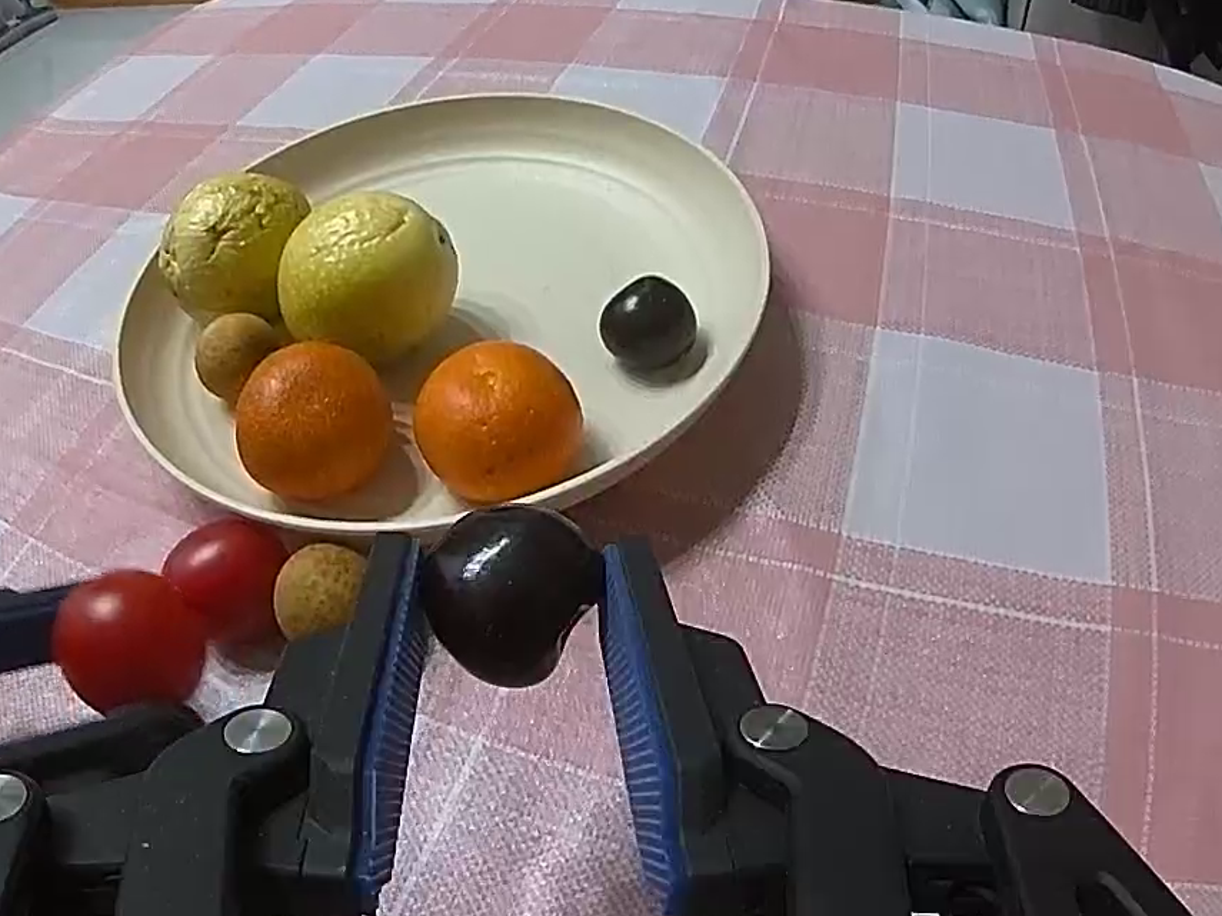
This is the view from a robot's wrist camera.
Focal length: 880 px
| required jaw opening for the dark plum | 2cm. |
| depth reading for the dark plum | 11cm. |
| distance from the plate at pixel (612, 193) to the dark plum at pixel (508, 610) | 21cm. |
